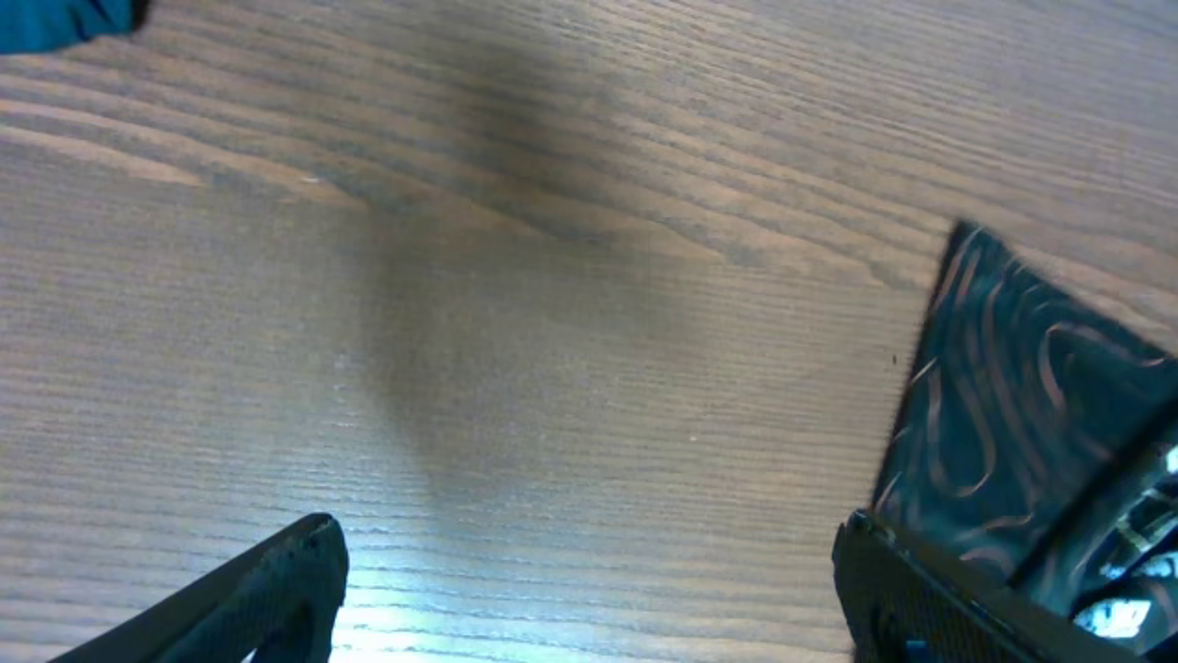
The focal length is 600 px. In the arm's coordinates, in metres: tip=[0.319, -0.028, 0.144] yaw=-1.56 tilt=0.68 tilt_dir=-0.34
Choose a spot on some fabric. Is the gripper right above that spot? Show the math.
Fabric: at (1027, 479)
Where the gripper would land: (488, 477)
Offset right in the picture ≈ 0.276 m
Offset up in the picture ≈ -0.004 m
Picture right, in the arm's axes = (cos(yaw), sin(yaw)) = (cos(-1.56), sin(-1.56)) = (0.011, -1.000)
Picture up, in the arm's axes = (-sin(yaw), cos(yaw)) = (1.000, 0.011)
Move = offset right × picture right + offset up × picture up = 0.276 × (0.011, -1.000) + (-0.004) × (1.000, 0.011) = (-0.001, -0.276) m
Goal = tip + move = (0.319, -0.028) + (-0.001, -0.276) = (0.318, -0.304) m
Distance to move = √((-0.001)² + (-0.276)²) = 0.276 m
Lined up (within 0.02 m)? 0.276 ≥ 0.02, so no
